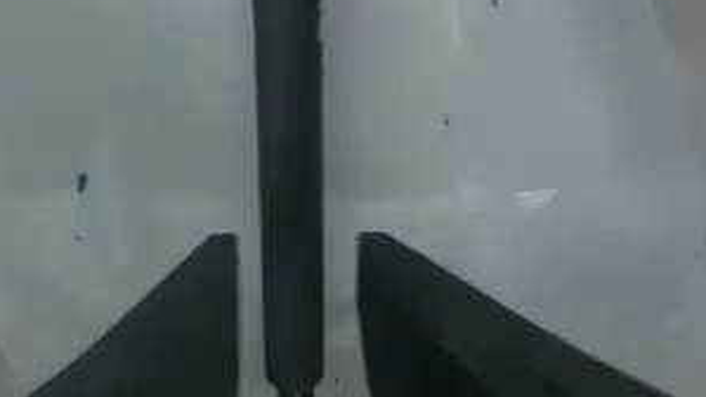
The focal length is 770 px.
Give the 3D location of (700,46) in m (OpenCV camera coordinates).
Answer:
(0.053, -0.024, 0.126)

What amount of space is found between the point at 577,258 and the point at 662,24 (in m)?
0.040

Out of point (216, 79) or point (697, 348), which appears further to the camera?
point (697, 348)

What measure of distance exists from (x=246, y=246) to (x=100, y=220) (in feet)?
0.081

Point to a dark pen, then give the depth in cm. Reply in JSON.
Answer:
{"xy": [279, 53], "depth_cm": 11.0}

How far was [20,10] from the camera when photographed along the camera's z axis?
0.353ft

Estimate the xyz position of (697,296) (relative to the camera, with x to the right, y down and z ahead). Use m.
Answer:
(0.057, 0.016, 0.141)

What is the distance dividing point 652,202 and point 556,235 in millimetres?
16

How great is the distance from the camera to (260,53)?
0.365 ft

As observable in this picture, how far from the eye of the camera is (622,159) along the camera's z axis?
0.130 metres

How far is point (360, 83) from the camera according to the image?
0.118 metres

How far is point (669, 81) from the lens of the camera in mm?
127

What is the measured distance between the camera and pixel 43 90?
0.113 meters

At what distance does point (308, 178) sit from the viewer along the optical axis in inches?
4.66

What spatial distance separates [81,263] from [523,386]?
8.3 centimetres

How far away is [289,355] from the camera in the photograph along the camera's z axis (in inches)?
5.05
